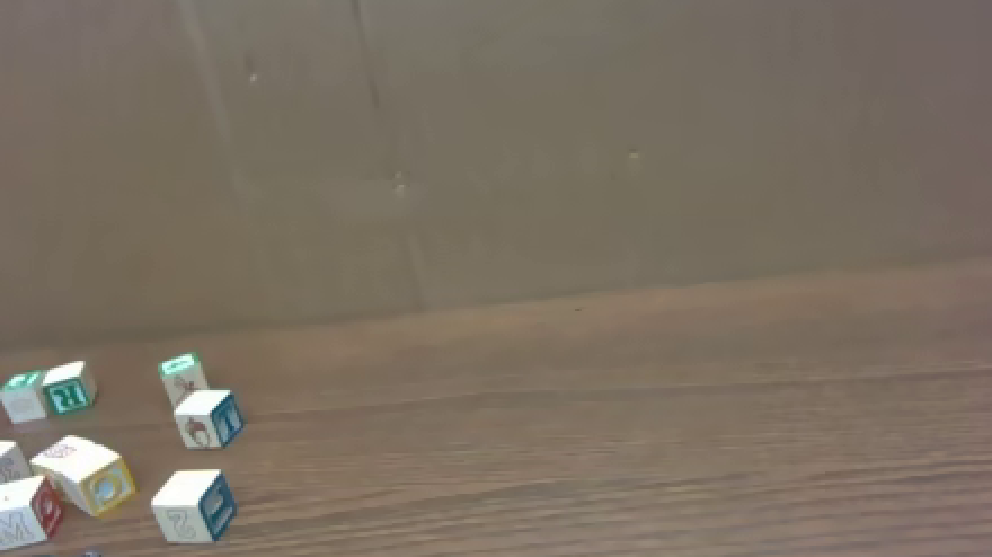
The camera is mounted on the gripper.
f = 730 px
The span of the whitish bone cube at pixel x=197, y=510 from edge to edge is 46mm.
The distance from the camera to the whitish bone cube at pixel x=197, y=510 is 401mm.
